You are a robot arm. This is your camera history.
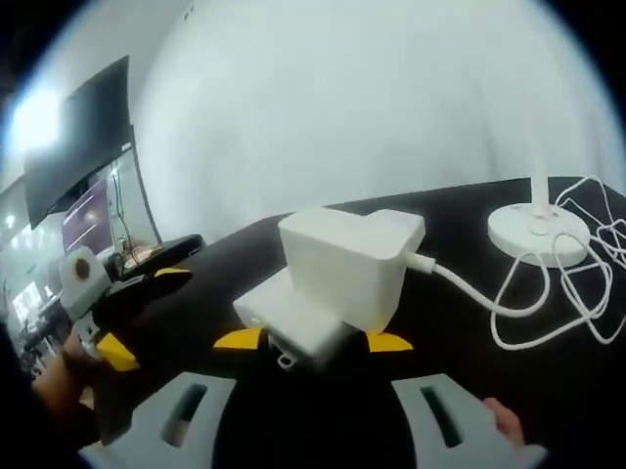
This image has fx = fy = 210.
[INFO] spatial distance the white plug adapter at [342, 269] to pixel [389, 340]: 4.5 cm
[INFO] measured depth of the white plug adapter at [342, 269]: 8.3 cm
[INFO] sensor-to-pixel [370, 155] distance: 50.1 cm
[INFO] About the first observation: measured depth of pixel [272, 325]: 10.4 cm
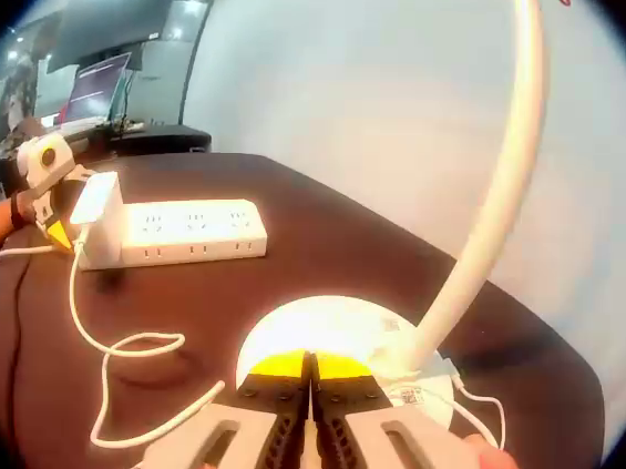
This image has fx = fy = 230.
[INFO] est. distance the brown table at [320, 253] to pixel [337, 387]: 19.8 cm
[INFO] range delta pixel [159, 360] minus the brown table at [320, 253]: -16.2 cm
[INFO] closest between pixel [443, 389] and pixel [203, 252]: Pixel [443, 389]
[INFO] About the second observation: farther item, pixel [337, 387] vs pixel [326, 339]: Pixel [326, 339]
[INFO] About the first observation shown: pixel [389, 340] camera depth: 8.7 cm
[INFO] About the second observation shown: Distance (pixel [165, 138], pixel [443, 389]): 147.9 cm
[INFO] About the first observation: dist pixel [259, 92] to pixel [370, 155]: 45.5 cm
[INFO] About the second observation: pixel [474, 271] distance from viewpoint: 8.6 cm
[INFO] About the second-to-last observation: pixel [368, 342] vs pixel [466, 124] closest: Pixel [368, 342]
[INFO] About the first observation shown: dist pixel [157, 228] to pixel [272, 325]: 245.6 cm
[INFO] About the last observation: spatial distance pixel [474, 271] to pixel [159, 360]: 17.6 cm
